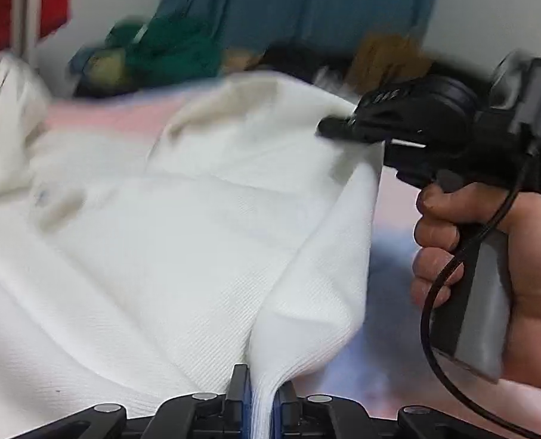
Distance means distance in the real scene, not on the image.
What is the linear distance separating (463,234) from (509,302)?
0.047 m

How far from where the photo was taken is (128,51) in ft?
4.199

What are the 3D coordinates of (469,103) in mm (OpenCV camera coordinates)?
(113, -69, 233)

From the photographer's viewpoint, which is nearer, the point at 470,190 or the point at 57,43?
the point at 470,190

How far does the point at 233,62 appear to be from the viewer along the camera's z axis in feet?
5.407

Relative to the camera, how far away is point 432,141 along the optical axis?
0.855 feet

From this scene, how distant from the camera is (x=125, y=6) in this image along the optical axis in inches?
61.21

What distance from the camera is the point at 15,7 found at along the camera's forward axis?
103.3 centimetres

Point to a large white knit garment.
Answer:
(115, 249)

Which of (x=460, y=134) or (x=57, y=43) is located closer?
(x=460, y=134)

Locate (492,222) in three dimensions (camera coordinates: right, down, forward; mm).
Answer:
(117, -1, 216)

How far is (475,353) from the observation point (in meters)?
0.198

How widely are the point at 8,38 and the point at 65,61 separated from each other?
17.02 inches

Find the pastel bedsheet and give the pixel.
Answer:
(352, 393)

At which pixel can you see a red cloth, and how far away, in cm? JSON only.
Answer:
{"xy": [1, 8], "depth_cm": 101.6}

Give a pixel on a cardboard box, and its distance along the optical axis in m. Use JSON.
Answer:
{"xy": [388, 56], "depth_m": 1.824}

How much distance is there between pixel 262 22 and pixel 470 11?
1005mm

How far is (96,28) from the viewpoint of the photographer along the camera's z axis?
153.6 cm

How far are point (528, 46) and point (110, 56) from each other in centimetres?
165.5

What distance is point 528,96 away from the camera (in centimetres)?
20.6
